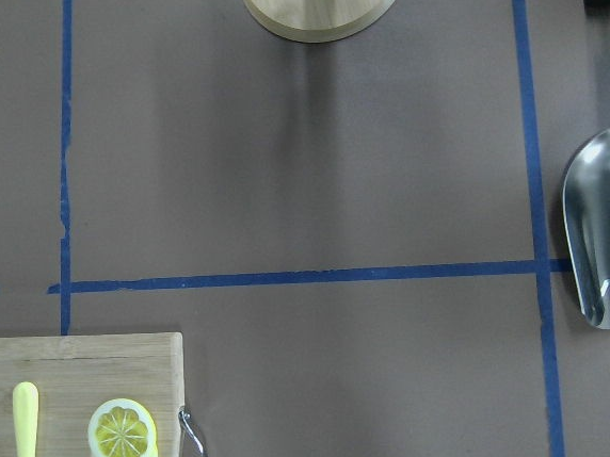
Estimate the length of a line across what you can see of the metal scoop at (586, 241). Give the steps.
True size ≈ 12.3 cm
Edge pixels: (586, 142), (586, 317)
Size in pixels = 317 - 142 = 175 px
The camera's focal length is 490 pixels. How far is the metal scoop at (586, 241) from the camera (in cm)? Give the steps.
Distance = focal length · true size / size in pixels = 490 · 12.3 / 175 = 34.4 cm
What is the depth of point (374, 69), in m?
0.41
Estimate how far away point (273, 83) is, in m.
0.43
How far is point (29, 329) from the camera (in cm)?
45.2
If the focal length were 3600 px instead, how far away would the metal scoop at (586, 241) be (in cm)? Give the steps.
Distance = focal length · true size / size in pixels = 3600 · 12.3 / 175 = 253.0 cm
